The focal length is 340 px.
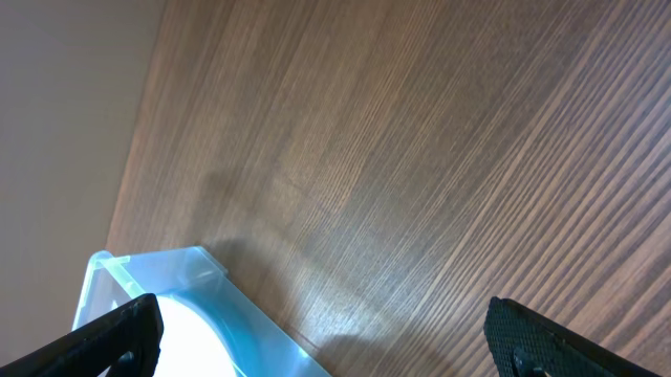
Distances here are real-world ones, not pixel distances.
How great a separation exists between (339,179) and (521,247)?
0.614ft

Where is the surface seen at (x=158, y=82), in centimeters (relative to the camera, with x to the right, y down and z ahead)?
(-26.2, -15.9, 51.0)

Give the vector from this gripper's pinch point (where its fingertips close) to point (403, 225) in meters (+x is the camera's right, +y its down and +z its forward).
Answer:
(0.072, 0.004, 0.250)

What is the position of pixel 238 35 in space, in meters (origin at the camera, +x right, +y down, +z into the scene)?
(-0.119, -0.193, 0.430)

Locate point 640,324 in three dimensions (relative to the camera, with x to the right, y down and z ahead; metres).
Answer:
(0.237, 0.106, 0.260)

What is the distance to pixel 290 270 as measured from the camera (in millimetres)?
416

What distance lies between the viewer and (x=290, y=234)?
0.412m

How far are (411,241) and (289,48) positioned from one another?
25.7cm

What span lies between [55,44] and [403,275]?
0.510 metres

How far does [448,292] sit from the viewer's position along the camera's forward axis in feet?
1.074

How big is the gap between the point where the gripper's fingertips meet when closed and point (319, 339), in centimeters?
34.1

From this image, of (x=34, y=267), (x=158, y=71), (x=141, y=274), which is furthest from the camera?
(x=34, y=267)

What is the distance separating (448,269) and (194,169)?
1.190ft

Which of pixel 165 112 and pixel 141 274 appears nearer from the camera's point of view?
pixel 141 274

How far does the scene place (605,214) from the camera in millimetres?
265

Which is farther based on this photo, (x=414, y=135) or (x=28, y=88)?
(x=28, y=88)

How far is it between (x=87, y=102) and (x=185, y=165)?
16.5 centimetres

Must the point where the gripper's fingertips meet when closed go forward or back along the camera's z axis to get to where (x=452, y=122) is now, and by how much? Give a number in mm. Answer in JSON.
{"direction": "forward", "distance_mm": 220}

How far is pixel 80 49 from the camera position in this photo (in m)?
0.448

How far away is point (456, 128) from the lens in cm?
31.3

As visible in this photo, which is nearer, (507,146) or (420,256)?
(507,146)

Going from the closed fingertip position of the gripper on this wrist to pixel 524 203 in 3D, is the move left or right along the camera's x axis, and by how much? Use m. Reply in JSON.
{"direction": "right", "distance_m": 0.166}

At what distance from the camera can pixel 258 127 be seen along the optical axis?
16.69 inches

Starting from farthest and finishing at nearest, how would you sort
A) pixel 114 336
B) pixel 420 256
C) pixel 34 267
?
pixel 34 267 → pixel 420 256 → pixel 114 336

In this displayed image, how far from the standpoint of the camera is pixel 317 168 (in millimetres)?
388

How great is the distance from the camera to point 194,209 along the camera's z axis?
0.491 meters

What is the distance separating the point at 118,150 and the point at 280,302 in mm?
370
